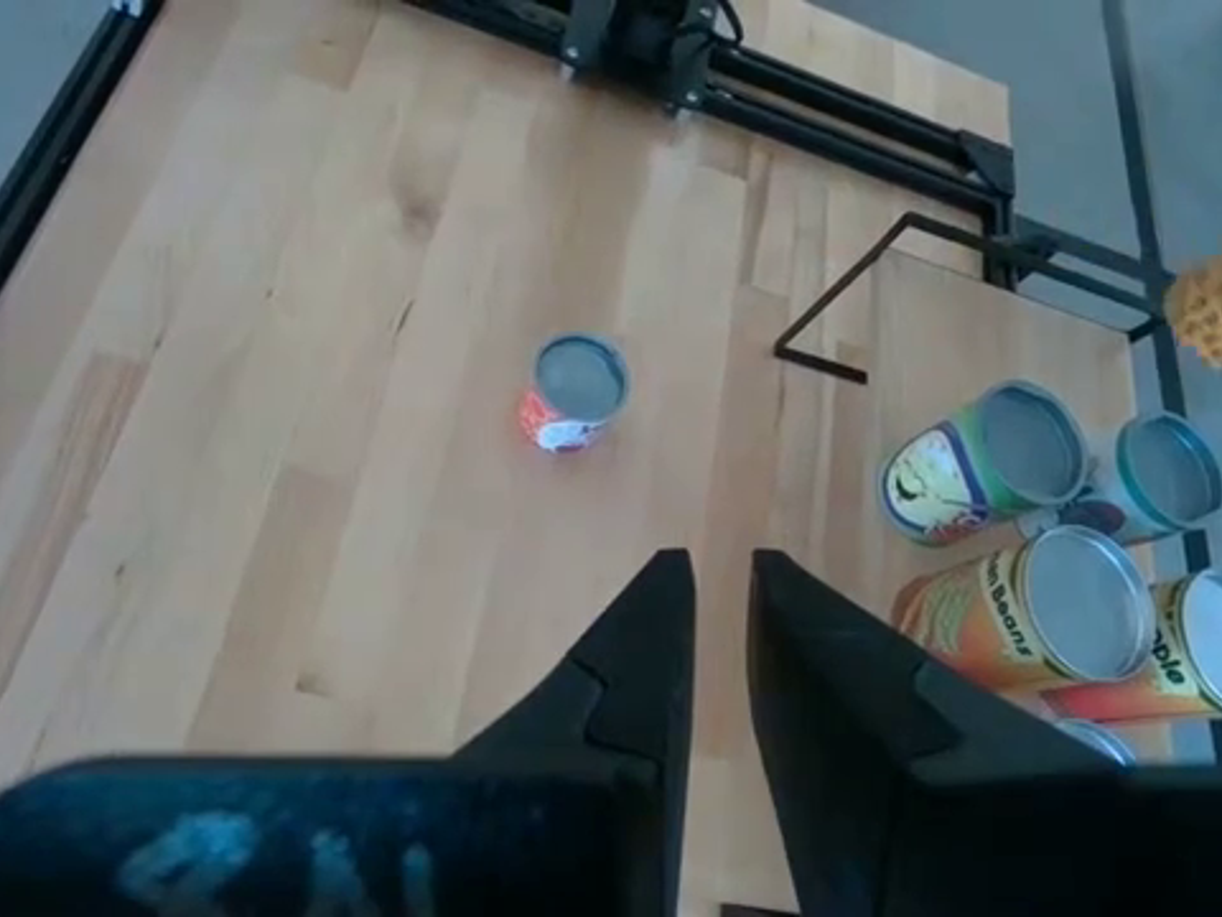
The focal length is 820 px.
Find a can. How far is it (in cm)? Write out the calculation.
Position in the image: (1029, 615)
Opposite edges: (1014, 549), (1032, 688)
Size in pixels = sqrt((1032 - 1014)**2 + (688 - 549)**2) = 140 px
Physical size ~ 6.2 cm
Distance from the camera = focal length * physical size / size in pixels = 820 * 6.2 / 140 = 36.3 cm
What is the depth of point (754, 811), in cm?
52.5
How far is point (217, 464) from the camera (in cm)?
50.4
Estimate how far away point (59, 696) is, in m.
0.436
